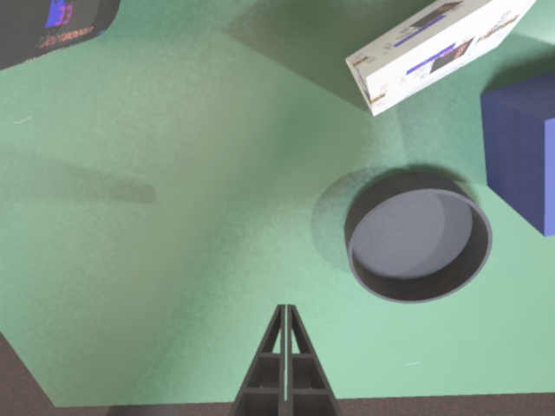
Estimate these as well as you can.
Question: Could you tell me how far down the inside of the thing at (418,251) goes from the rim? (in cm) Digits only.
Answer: 2

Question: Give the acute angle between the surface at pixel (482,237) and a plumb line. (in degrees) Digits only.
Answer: 0

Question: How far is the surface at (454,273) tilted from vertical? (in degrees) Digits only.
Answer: 0

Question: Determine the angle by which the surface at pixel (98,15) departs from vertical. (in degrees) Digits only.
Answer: 7

